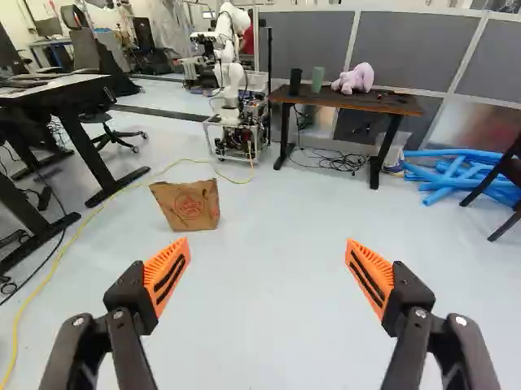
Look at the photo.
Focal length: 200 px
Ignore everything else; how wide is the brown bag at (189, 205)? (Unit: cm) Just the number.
34.7
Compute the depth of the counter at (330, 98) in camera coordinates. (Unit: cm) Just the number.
143.2
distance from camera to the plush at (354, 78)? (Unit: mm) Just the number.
1488
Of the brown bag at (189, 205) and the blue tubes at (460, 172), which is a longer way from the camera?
blue tubes
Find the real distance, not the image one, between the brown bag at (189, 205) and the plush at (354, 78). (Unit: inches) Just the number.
60.7
